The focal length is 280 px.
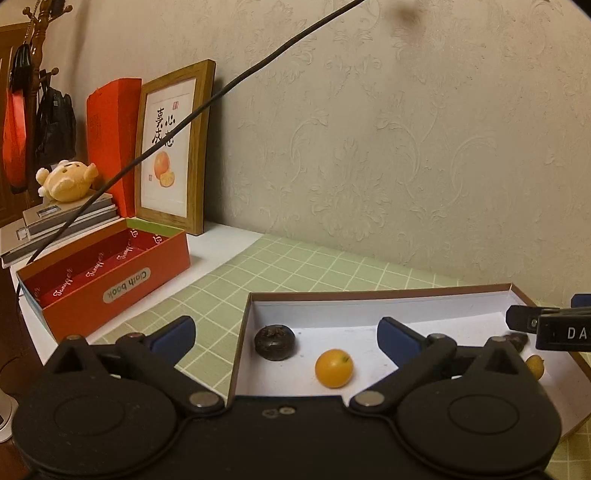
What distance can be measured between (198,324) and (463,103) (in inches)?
17.89

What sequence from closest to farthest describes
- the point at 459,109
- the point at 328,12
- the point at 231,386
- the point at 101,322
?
the point at 231,386 → the point at 101,322 → the point at 459,109 → the point at 328,12

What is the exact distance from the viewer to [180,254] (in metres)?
0.387

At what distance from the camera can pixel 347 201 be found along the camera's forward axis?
1.500 ft

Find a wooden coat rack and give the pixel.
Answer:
[31, 91]

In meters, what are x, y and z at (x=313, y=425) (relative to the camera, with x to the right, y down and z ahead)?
(0.004, 0.040, 0.051)

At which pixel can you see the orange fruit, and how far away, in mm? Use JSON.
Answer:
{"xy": [333, 368], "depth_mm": 212}

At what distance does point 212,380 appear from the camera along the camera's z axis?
8.66 inches

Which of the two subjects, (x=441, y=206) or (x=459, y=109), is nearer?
(x=459, y=109)

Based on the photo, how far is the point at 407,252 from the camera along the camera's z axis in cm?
43.3

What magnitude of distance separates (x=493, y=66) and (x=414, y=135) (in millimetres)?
176

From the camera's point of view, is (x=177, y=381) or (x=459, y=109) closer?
(x=177, y=381)

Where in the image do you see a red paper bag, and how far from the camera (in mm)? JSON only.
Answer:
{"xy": [110, 140], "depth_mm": 581}

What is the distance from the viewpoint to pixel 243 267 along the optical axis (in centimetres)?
40.7

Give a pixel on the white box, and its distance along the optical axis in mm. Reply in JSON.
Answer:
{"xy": [370, 296], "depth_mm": 279}

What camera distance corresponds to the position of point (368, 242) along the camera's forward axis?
0.462 meters

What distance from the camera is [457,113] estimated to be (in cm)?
32.4

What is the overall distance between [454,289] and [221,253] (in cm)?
35.2

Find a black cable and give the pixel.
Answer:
(219, 95)

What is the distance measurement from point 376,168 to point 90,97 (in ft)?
2.686

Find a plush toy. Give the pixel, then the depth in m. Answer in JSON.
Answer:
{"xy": [66, 181], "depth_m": 0.536}

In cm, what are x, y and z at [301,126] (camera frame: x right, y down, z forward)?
(1.0, -19.3, 45.1)

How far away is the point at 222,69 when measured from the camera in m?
0.480
